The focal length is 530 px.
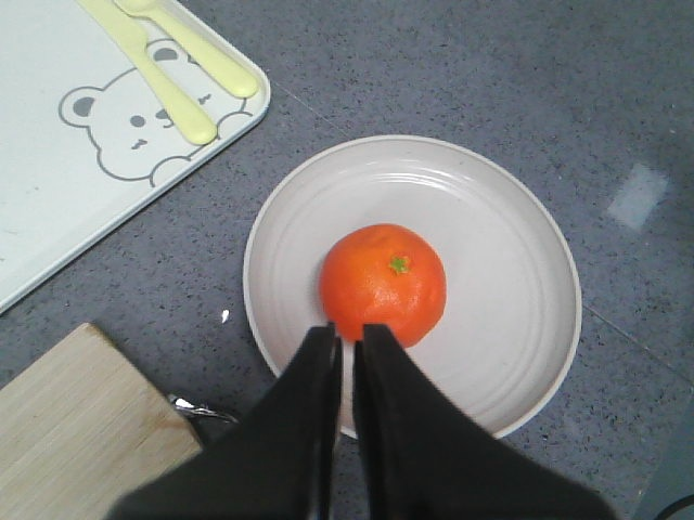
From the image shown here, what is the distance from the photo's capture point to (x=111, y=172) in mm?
349

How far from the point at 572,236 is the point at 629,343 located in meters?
0.08

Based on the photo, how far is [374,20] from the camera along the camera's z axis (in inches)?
17.35

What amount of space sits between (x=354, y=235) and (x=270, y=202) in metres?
0.06

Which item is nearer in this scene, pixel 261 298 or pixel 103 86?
pixel 261 298

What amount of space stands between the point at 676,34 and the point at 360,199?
33.4 cm

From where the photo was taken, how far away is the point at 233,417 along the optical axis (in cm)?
29.0

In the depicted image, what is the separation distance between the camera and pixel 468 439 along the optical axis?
0.237ft

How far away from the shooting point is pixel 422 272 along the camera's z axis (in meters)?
0.28

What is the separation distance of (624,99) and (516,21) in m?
0.11

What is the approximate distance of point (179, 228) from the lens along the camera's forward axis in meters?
0.34

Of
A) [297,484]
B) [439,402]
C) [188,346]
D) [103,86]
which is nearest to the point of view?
[297,484]

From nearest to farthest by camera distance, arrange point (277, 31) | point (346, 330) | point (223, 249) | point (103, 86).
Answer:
point (346, 330) < point (223, 249) < point (103, 86) < point (277, 31)

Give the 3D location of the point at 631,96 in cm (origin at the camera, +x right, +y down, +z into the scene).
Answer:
(22.7, -11.1, 42.9)

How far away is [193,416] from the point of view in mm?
284

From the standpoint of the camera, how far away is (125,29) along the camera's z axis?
400 mm

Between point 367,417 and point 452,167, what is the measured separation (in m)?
0.28

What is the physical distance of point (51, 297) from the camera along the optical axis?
0.31 m

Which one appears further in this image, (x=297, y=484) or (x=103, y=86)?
(x=103, y=86)

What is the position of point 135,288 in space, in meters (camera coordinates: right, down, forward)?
(-0.127, 0.032, 0.319)

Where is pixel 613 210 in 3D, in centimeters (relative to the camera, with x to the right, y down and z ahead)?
(18.8, -1.8, 37.9)

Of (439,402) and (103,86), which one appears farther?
(103,86)

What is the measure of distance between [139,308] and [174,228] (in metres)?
0.06
